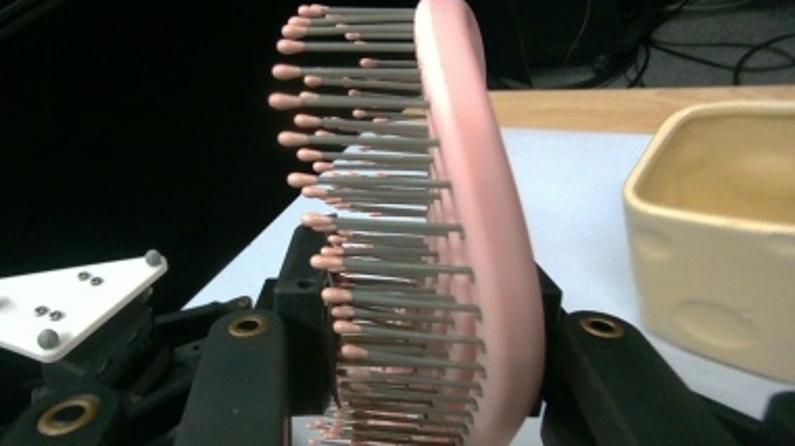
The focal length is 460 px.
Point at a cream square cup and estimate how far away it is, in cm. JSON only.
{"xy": [710, 182], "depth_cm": 24.1}
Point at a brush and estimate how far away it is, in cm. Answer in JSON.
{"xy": [397, 413], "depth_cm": 8.7}
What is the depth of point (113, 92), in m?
0.96
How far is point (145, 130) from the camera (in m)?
1.02
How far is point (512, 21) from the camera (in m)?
1.35
